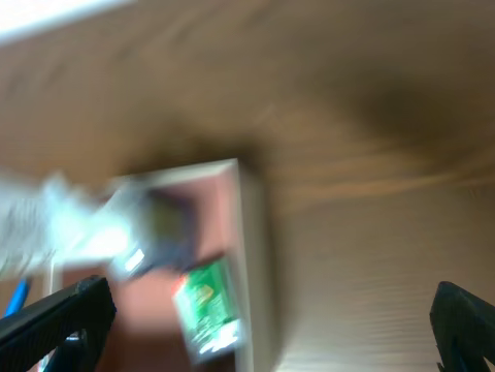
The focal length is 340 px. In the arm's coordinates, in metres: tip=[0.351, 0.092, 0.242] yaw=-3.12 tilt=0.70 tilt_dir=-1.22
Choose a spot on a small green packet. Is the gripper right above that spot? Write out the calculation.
Small green packet: pixel (204, 299)
Spot straight below the gripper: (334, 275)
Error right in the picture ≈ -0.124 m
Error up in the picture ≈ -0.024 m
Picture right, in the arm's axes = (cos(yaw), sin(yaw)) = (cos(-3.12), sin(-3.12)) = (-1.000, -0.022)
Picture up, in the arm's axes = (-sin(yaw), cos(yaw)) = (0.022, -1.000)
Move = error right × picture right + error up × picture up = -0.124 × (-1.000, -0.022) + (-0.024) × (0.022, -1.000) = (0.123, 0.027) m
Goal = tip + move = (0.351, 0.092) + (0.123, 0.027) = (0.474, 0.119) m
Distance to move = √(0.123² + 0.027²) = 0.126 m
Lined up (within 0.02 m)? 0.126 ≥ 0.02, so no
